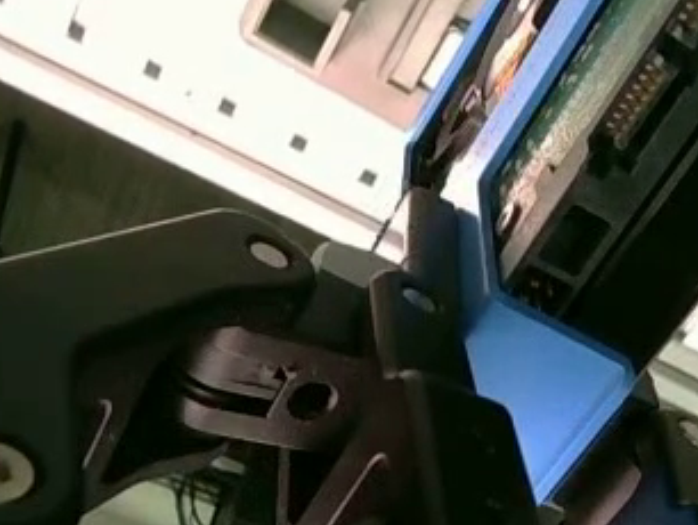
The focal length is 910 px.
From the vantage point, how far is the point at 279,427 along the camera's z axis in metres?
0.11

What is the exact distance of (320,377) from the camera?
0.11 metres

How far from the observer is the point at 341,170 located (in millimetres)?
486

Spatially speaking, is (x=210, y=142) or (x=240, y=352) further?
(x=210, y=142)

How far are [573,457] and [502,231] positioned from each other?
36 mm

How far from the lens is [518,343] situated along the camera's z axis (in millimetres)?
124

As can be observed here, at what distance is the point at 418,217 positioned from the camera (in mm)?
147

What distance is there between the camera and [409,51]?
1.441ft

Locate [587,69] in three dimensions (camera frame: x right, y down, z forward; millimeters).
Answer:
(37, -29, 139)

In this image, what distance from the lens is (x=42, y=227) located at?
145.0cm

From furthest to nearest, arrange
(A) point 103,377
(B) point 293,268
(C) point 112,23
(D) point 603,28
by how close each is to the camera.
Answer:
(C) point 112,23
(D) point 603,28
(B) point 293,268
(A) point 103,377

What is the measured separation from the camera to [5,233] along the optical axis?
1461 millimetres

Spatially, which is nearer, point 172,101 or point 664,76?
point 664,76

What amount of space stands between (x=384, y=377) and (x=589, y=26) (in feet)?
0.25

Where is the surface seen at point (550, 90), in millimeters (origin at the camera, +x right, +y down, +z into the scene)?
(34, -29, 152)

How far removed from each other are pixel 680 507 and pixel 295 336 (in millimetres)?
51
